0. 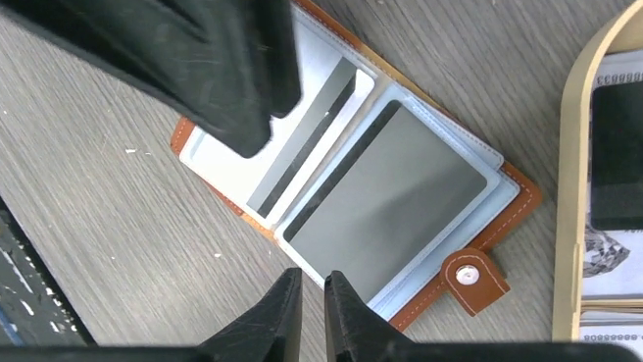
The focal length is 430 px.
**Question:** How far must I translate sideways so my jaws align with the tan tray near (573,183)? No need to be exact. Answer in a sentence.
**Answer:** Taken left-right from the claw, the tan tray near (573,183) is located 9 centimetres right.

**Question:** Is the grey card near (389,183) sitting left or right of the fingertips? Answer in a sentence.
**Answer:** In the photo, the grey card near (389,183) is found to the right of the gripper.

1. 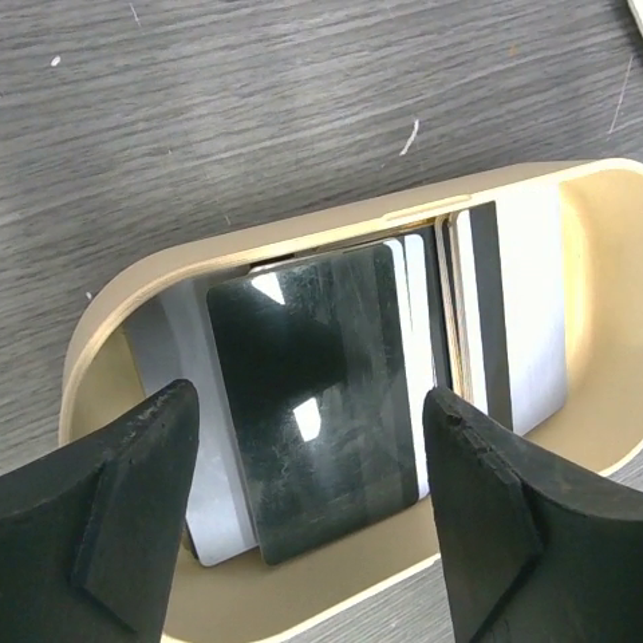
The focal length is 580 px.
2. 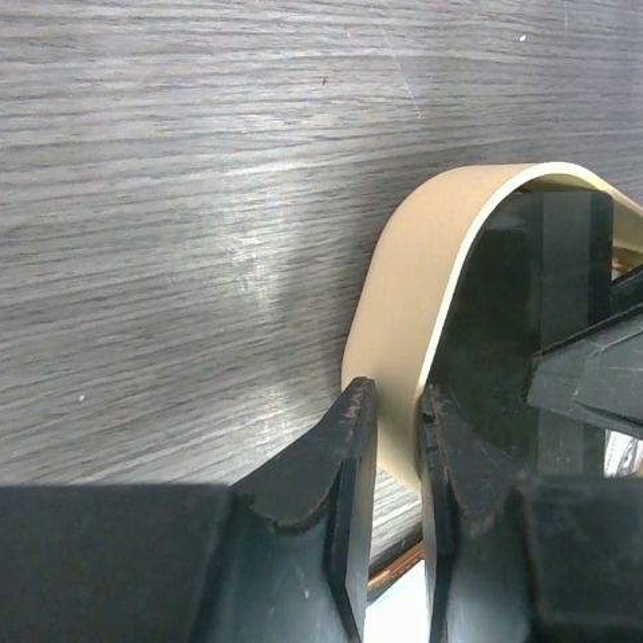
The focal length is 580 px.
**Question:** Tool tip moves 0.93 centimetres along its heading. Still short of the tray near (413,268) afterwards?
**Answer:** yes

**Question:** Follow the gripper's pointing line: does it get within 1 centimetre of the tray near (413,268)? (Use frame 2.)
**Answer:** no

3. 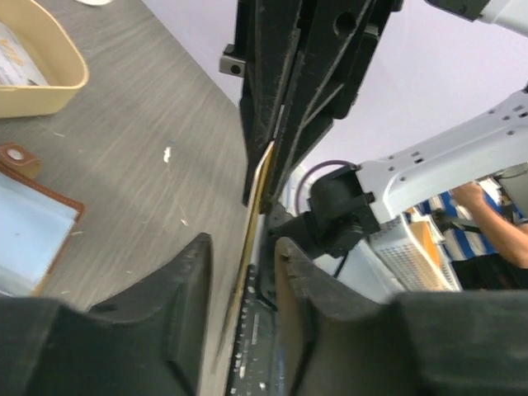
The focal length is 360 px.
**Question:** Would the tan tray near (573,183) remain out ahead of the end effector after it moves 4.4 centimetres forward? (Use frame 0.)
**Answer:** no

